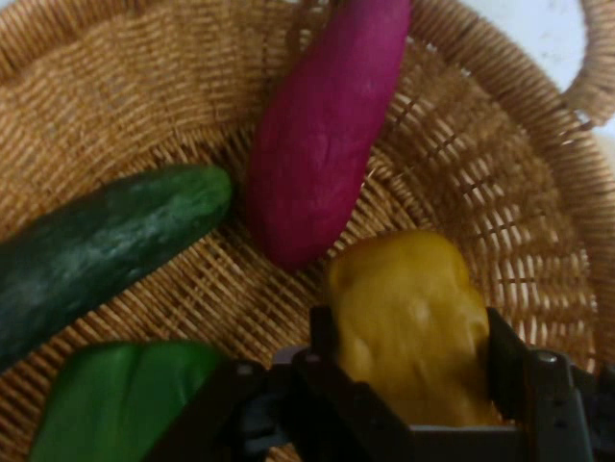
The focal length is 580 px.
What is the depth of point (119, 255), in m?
0.202
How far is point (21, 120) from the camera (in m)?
0.224
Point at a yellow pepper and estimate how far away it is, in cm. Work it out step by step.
Pixel: (412, 326)
Edges: (338, 346), (488, 321)
Apparent size = sqrt((488 - 338)^2 + (346 - 321)^2) = 152 px
Real size ≈ 4.2 cm
Distance = focal length * real size / apparent size = 580 * 4.2 / 152 = 16.0 cm
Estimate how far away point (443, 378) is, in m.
0.156
